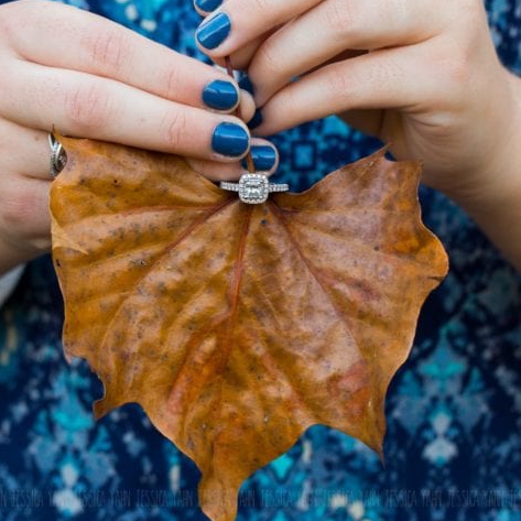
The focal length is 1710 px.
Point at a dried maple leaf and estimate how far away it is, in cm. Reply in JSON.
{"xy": [240, 304], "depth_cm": 49.0}
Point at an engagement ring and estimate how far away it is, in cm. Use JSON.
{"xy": [253, 187], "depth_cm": 48.9}
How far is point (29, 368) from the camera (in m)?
0.631
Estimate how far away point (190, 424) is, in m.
0.484
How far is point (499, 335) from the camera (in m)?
0.627
